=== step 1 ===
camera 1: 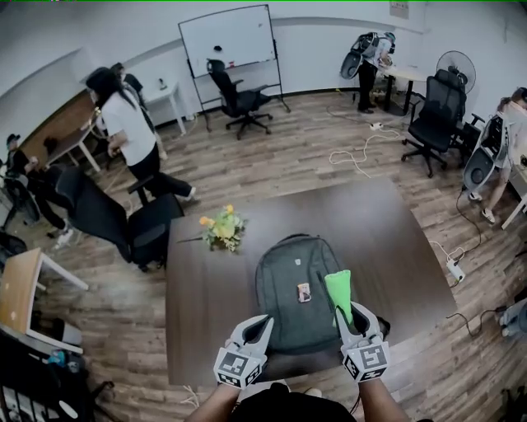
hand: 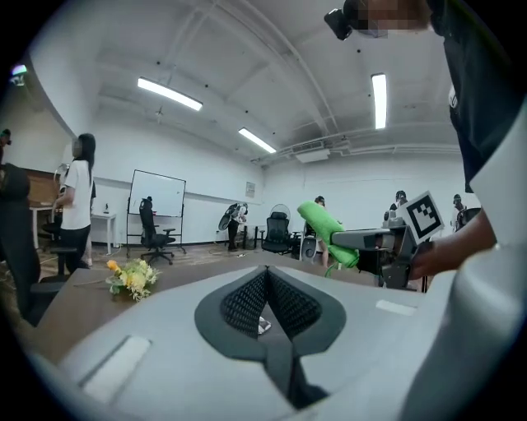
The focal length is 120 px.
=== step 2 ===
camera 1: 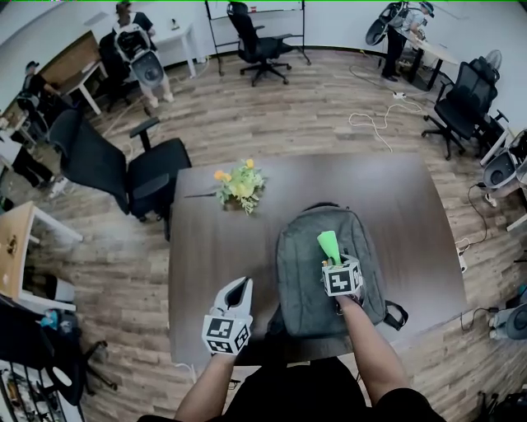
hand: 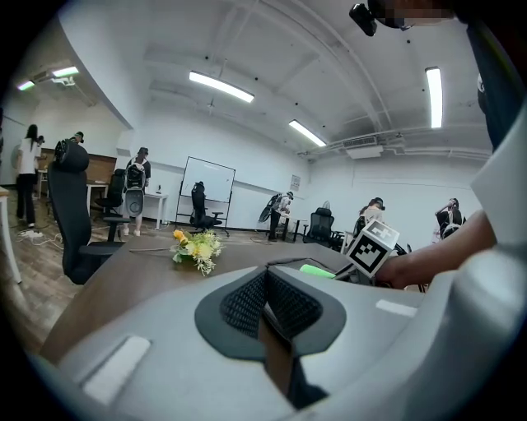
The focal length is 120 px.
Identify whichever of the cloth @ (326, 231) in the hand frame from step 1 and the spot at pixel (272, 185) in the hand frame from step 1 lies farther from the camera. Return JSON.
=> {"value": "spot at pixel (272, 185) in the hand frame from step 1"}
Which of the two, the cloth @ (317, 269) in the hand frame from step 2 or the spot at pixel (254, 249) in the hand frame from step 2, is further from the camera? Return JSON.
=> {"value": "spot at pixel (254, 249) in the hand frame from step 2"}
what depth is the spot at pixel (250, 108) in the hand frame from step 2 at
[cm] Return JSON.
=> {"value_cm": 254}
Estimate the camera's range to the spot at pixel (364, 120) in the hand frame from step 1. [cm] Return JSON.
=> {"value_cm": 213}
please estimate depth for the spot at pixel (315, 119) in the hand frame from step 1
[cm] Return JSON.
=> {"value_cm": 238}
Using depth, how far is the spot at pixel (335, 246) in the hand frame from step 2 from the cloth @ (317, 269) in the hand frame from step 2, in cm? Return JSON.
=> {"value_cm": 305}
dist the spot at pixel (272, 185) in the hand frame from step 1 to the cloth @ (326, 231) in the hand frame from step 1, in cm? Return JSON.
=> {"value_cm": 451}
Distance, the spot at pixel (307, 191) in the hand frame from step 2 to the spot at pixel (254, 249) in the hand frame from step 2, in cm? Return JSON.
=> {"value_cm": 441}
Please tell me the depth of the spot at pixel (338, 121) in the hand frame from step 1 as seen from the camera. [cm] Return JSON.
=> {"value_cm": 240}
